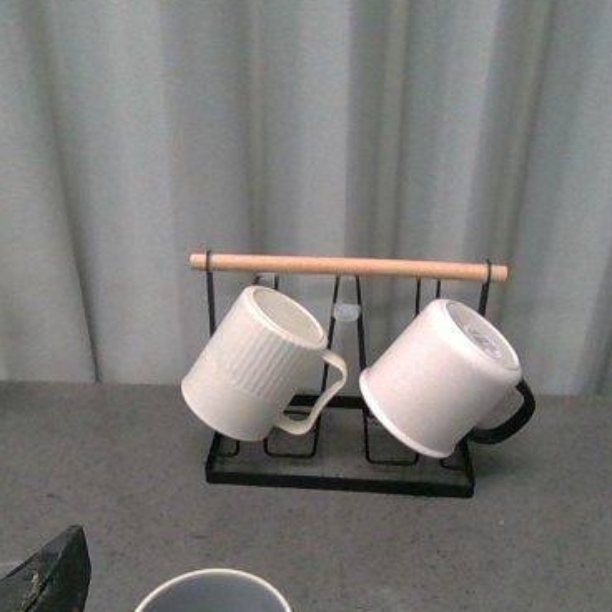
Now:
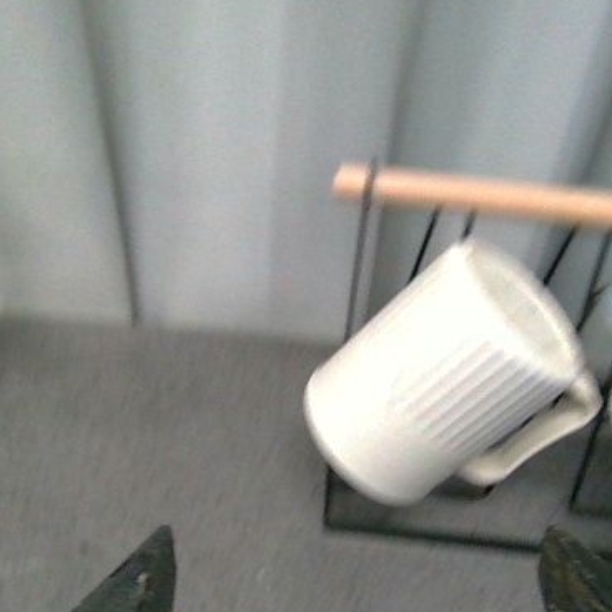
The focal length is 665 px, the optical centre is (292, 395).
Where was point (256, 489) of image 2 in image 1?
[166, 464]
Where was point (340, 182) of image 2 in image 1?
[192, 259]
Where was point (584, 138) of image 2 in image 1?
[361, 242]
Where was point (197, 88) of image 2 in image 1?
[128, 226]
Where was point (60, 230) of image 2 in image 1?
[47, 317]
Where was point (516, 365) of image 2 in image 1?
[276, 336]
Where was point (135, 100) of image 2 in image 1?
[93, 236]
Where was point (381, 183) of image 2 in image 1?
[213, 258]
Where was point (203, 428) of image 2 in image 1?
[136, 434]
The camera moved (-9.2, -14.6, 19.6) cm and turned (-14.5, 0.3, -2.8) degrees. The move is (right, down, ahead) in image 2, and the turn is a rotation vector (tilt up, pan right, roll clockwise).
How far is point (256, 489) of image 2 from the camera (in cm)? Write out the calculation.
Same point in image 1: (166, 464)
Lens distortion: small
With the camera's turn undone = (166, 464) rotated by (14.5, -0.3, 2.8) degrees = (162, 288)
Shift in y = 288 − 489 = -201 px
Pixels from centre = 288 − 395 = -107 px
Depth = (focal length × move down − pixels from centre × move ahead) / shift = (665 × (-14.6) − (-107) × 19.6) / (-201) = (-9709 − (-2097.2)) / (-201) = -7611.8 / (-201) = 37.9 cm
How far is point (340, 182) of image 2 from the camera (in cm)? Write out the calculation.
Same point in image 1: (192, 259)
Lens distortion: small
With the camera's turn undone = (192, 259) rotated by (14.5, -0.3, 2.8) degrees = (191, 64)
Shift in x = 191 − 340 = -149 px
Pixels from centre = 191 − 292 = -101 px
Depth = (focal length × move right − pixels from centre × move ahead) / shift = (665 × (-9.2) − (-101) × 19.6) / (-149) = (-6118 − (-1979.6)) / (-149) = -4138.4 / (-149) = 27.8 cm
